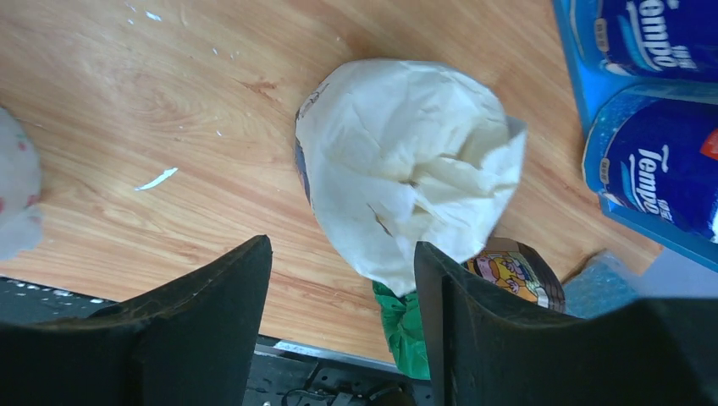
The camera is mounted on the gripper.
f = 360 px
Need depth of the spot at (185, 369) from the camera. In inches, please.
Its depth is about 3.0 inches.
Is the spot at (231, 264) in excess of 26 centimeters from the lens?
no
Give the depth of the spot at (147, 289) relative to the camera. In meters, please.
About 0.290 meters.
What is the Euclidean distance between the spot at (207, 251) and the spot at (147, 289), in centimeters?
Just about 5.7 centimeters.
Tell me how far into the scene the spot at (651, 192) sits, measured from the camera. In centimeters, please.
Depth: 27.5 centimeters.
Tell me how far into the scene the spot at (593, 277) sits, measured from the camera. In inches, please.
The spot at (593, 277) sits about 15.7 inches away.
